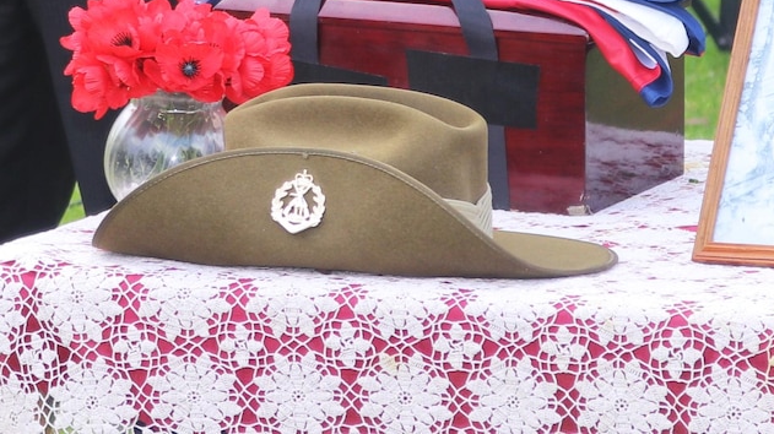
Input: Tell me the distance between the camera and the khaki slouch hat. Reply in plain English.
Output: About 1.53 meters from the camera.
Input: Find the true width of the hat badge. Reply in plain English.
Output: 0.04 meters or so.
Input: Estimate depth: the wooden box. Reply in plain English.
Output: I'd estimate 1.71 meters.
